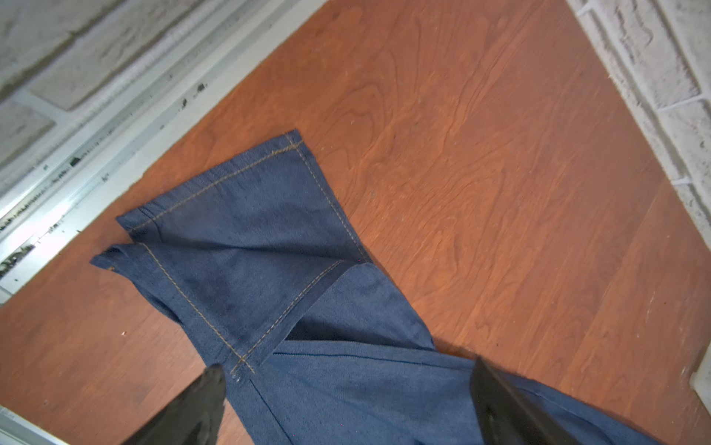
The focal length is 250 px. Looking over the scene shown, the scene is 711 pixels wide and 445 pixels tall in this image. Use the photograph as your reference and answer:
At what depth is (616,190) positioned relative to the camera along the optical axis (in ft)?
1.229

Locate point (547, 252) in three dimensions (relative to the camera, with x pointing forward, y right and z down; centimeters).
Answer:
(33.4, 26.7, 2.8)

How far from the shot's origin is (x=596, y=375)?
0.362m

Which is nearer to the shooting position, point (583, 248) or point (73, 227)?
point (73, 227)

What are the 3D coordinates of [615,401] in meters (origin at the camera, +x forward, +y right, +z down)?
(0.374, 0.402, 0.239)

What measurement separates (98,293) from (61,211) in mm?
75

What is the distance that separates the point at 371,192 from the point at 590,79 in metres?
0.378

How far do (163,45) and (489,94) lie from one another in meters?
0.360

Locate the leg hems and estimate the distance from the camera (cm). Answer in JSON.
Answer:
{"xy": [216, 193], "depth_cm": 22.0}

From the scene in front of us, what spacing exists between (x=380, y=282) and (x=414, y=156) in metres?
0.135

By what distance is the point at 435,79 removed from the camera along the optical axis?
0.938 feet

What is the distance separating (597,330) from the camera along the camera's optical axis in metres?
0.362

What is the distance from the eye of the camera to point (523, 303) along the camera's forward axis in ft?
1.056

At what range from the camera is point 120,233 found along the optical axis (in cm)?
20.0

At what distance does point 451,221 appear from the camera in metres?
0.291

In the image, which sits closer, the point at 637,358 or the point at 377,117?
the point at 377,117

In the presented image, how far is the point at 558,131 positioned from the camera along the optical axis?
341 mm

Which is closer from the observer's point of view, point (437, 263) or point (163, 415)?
point (163, 415)
